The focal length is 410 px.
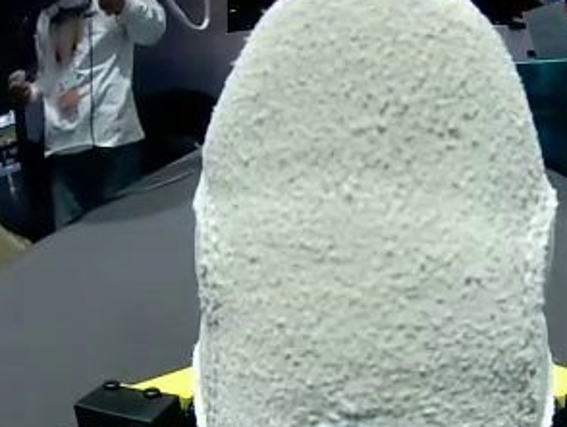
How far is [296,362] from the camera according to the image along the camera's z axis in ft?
0.202

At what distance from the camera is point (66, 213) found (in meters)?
1.338

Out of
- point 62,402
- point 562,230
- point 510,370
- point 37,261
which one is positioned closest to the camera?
point 510,370

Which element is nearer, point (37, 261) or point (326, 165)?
point (326, 165)

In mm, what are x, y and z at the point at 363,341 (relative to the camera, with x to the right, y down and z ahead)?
(12, 19, 59)

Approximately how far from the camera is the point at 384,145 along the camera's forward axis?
0.205 ft

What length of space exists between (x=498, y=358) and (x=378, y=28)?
0.193 feet

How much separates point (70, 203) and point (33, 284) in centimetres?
118.2

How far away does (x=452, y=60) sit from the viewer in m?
0.062

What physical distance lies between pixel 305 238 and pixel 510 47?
290.9 centimetres

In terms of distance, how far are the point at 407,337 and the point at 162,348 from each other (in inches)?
6.58

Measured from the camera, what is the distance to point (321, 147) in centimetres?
6.5

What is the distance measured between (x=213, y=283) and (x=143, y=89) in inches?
113.93

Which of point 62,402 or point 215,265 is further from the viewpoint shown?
point 62,402

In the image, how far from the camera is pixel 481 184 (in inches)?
2.36

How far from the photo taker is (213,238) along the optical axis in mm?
71

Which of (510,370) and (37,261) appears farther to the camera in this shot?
(37,261)

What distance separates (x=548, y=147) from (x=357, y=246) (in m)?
0.517

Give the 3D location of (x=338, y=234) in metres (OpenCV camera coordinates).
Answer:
(0.008, 0.003, 0.063)

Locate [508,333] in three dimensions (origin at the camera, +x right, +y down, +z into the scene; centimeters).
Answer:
(3.5, 1.9, 5.6)

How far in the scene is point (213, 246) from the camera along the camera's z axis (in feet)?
0.231

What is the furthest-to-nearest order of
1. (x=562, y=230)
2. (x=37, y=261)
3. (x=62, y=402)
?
(x=37, y=261), (x=562, y=230), (x=62, y=402)

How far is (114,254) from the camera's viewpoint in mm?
339
